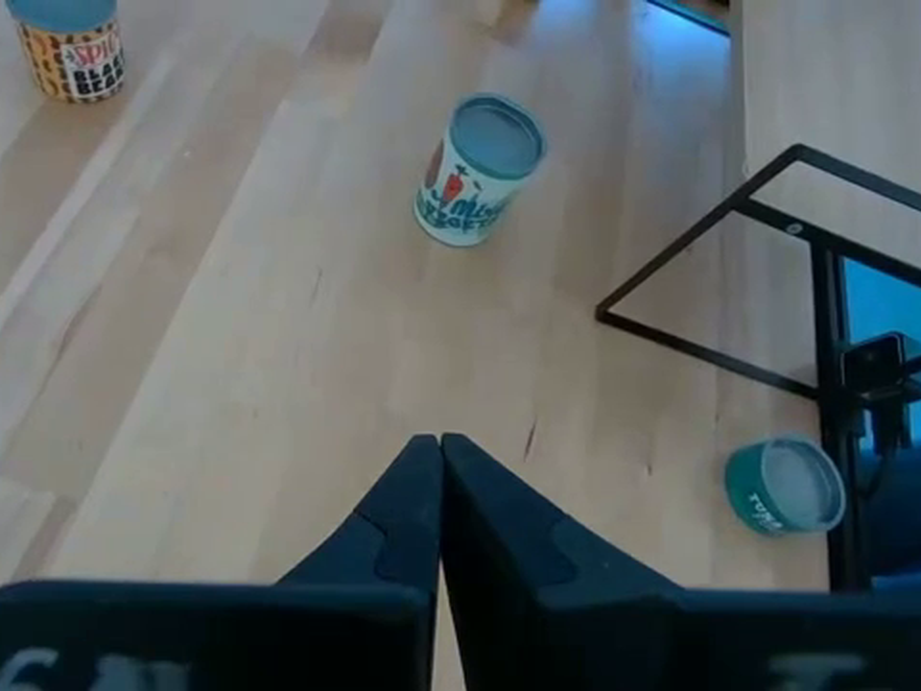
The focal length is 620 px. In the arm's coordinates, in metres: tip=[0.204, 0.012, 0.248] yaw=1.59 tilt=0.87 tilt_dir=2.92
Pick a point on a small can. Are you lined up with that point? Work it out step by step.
Small can: pixel (488, 156)
Where the gripper would land if it went straight down: (264, 605)
Gap right in the image ≈ 0.107 m
Gap up in the image ≈ 0.255 m
Image right, in the arm's axes = (cos(yaw), sin(yaw)) = (cos(1.59), sin(1.59)) = (-0.019, 1.000)
Image up, in the arm's axes = (-sin(yaw), cos(yaw)) = (-1.000, -0.019)
Move = gap right * image right + gap up * image up = 0.107 * (-0.019, 1.000) + 0.255 * (-1.000, -0.019) = (-0.257, 0.102) m
Goal = tip + move = (0.204, 0.012) + (-0.257, 0.102) = (-0.053, 0.114) m
Distance to move = sqrt((-0.257)^2 + 0.102^2) = 0.277 m
Lined up (within 0.02 m)? 0.277 >= 0.02, so no
